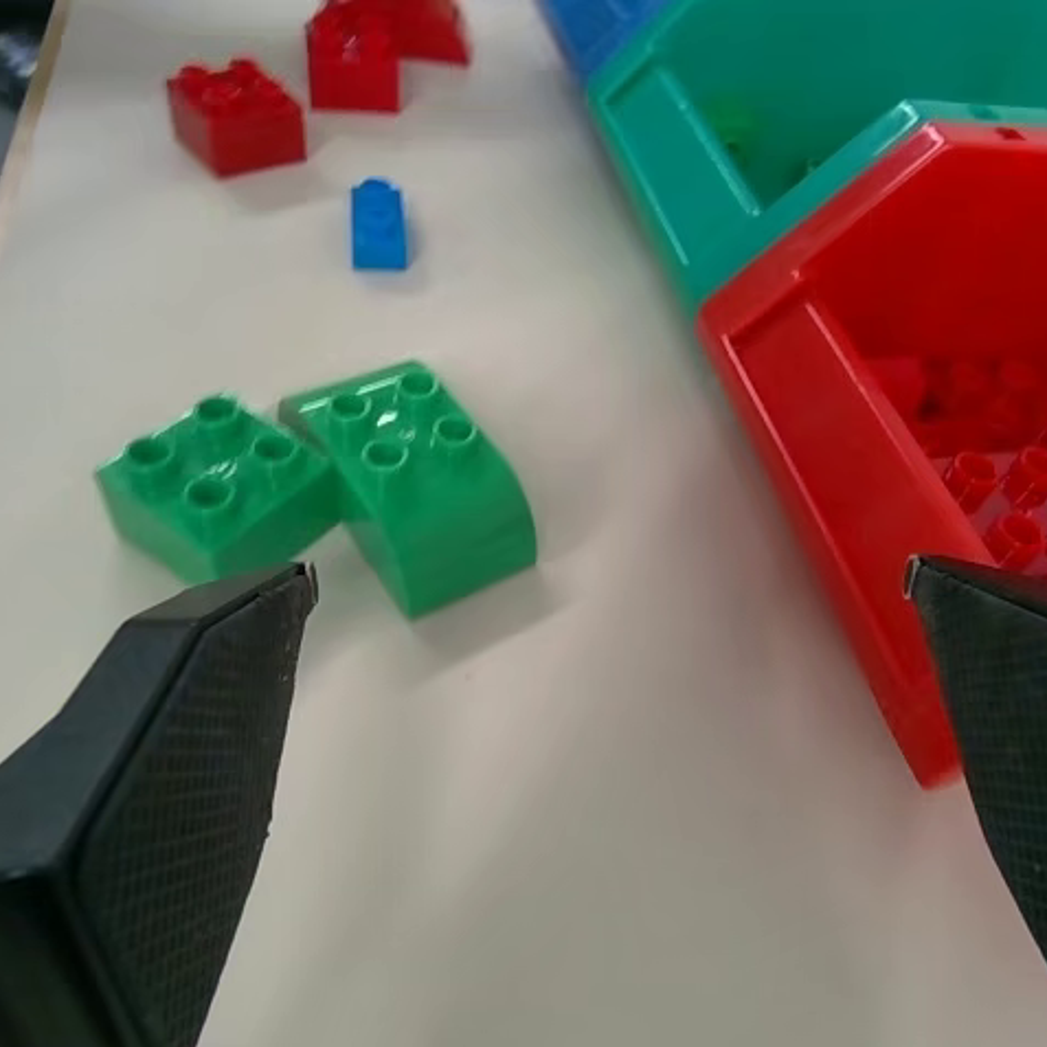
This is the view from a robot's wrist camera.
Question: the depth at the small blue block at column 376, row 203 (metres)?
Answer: 0.256

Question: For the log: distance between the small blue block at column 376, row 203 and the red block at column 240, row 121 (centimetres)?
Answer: 5.0

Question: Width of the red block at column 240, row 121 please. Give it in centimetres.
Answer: 3.9

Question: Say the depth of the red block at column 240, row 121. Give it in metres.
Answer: 0.260

